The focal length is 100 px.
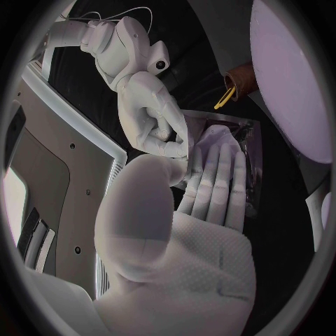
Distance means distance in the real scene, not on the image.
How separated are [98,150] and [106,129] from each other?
0.962ft

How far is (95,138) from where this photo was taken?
44.78 inches

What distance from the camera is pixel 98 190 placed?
1.029 meters

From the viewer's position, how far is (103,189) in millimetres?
1084

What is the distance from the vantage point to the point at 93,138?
1112mm

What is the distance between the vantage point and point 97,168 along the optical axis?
1086 mm

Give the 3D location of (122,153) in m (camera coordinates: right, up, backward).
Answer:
(-0.763, 0.198, -1.451)

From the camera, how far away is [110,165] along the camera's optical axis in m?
1.249

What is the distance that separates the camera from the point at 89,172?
3.243ft

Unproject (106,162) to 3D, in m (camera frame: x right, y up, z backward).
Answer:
(-0.915, 0.069, -1.216)

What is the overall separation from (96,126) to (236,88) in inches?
66.39

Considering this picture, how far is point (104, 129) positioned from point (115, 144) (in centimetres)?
27.5

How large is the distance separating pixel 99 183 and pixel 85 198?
26.0cm

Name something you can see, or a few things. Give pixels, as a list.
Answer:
- packet [248, 150]

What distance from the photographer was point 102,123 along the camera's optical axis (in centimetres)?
116.0
